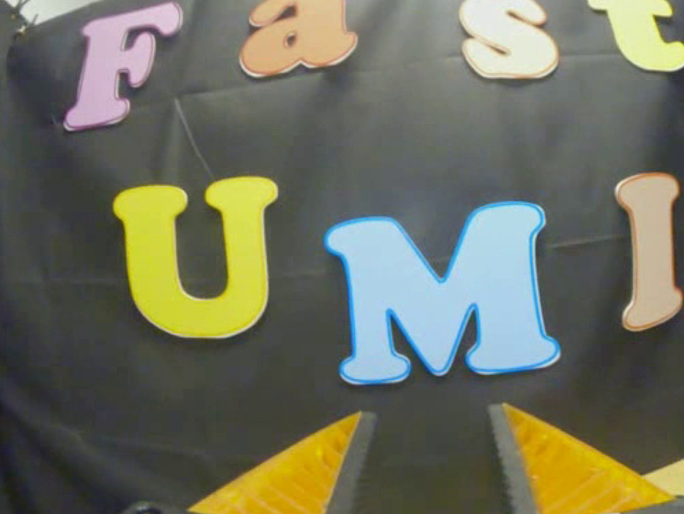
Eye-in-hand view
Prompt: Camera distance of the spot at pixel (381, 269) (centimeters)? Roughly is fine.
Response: 75 cm

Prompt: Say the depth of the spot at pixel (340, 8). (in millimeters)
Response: 773 mm

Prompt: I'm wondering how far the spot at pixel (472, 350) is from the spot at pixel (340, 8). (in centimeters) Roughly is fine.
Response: 81 cm

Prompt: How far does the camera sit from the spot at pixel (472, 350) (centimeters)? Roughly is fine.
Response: 72 cm

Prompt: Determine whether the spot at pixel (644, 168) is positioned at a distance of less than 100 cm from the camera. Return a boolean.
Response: True

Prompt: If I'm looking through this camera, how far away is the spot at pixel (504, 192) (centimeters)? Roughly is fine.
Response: 72 cm

